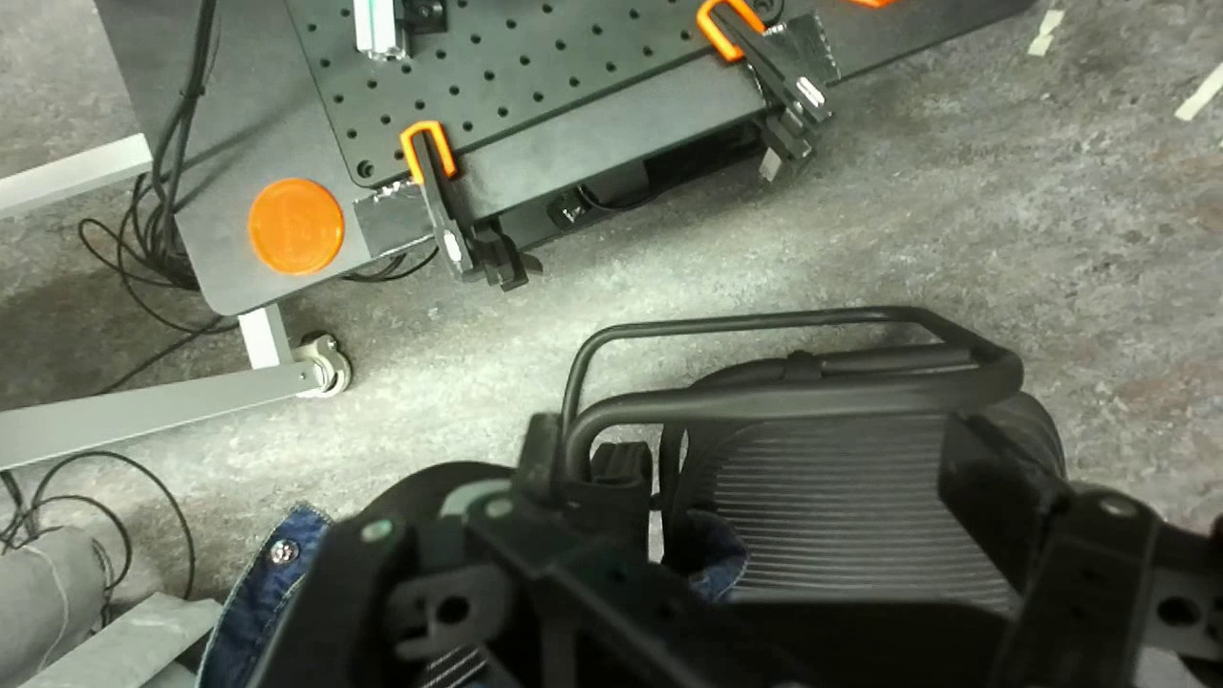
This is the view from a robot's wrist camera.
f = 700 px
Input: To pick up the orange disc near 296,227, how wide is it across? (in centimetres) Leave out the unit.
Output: 7.1
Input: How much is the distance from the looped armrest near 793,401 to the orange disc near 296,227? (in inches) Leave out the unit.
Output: 15.3
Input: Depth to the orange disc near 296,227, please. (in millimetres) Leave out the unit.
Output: 496
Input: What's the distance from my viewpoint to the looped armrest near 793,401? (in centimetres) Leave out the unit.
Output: 54.3
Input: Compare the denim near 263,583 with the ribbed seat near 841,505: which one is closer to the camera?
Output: denim
